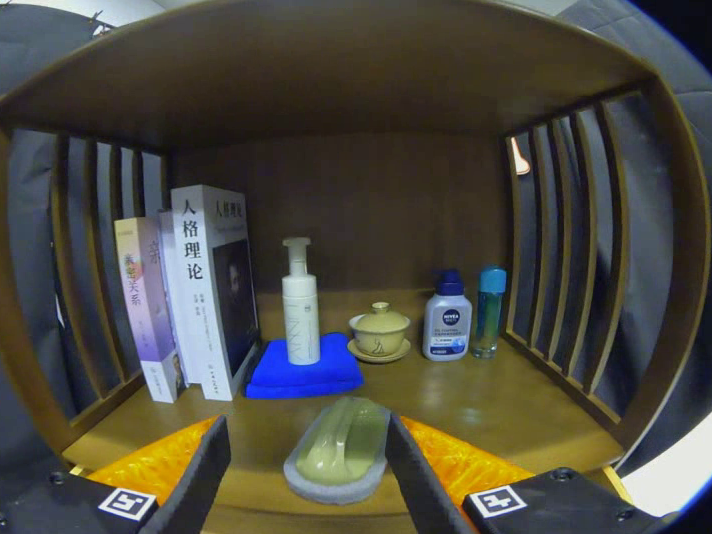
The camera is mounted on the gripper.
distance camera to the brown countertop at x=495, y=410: 11.4 inches
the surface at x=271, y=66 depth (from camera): 8.1 inches
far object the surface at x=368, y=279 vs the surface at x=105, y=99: the surface at x=368, y=279
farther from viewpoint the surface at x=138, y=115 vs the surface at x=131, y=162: the surface at x=131, y=162
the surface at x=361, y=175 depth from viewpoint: 18.2 inches
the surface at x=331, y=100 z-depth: 12.1 inches
